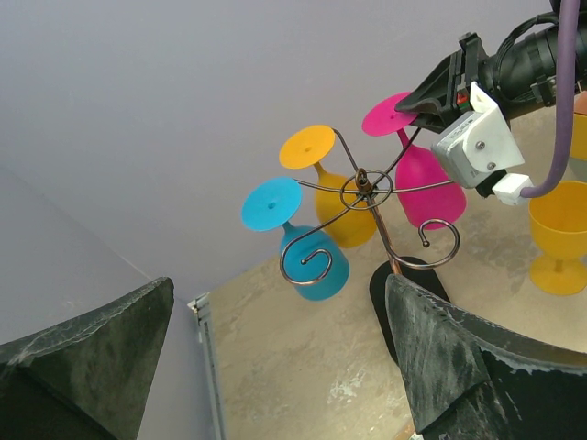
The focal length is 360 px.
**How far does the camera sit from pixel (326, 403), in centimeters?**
57.5 centimetres

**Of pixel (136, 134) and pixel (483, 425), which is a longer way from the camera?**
pixel (136, 134)

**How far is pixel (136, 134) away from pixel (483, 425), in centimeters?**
63.3 centimetres

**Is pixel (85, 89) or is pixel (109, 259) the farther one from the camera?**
pixel (109, 259)

